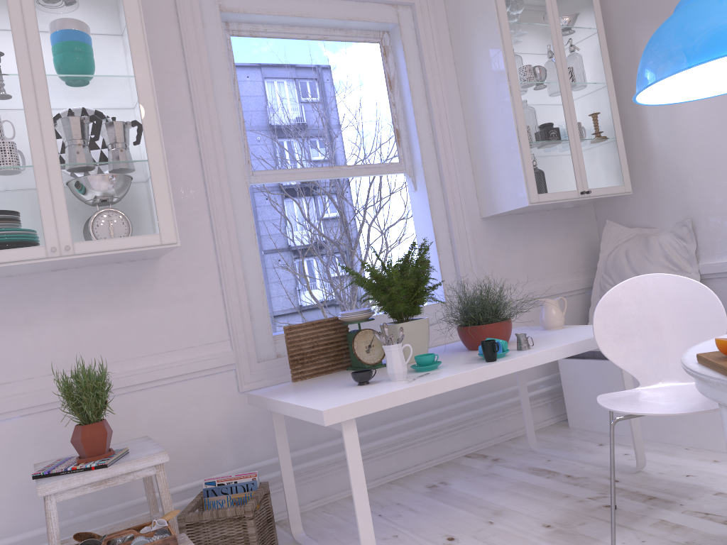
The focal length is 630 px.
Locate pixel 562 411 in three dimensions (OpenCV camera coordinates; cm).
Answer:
(118, 82, 372)

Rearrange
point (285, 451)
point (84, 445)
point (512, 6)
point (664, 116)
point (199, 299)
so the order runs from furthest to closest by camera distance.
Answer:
point (664, 116) → point (512, 6) → point (199, 299) → point (285, 451) → point (84, 445)

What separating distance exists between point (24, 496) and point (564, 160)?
296cm

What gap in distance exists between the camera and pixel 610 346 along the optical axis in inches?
90.3

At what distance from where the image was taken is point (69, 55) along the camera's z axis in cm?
225

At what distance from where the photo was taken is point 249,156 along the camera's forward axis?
122 inches

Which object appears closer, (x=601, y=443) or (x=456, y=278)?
(x=601, y=443)

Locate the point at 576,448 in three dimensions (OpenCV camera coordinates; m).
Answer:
(1.05, 0.87, 3.12)

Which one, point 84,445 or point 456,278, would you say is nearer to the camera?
point 84,445

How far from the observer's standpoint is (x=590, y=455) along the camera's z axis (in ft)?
9.79

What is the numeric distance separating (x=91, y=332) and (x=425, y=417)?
5.41ft

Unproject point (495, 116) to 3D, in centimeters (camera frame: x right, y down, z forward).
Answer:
(71, -84, 338)

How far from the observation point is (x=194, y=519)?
224 centimetres

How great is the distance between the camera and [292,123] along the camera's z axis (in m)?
3.25

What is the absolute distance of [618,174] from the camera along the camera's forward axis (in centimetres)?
361

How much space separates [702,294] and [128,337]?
7.31ft

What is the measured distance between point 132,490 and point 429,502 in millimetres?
1245

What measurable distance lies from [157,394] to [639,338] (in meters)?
1.94

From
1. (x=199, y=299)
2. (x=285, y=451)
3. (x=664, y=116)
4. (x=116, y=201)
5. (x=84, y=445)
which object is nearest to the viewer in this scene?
(x=84, y=445)

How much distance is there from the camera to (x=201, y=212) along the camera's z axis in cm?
283

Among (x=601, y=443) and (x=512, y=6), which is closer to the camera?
(x=601, y=443)

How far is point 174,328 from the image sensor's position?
2724mm

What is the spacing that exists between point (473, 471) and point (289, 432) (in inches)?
35.7
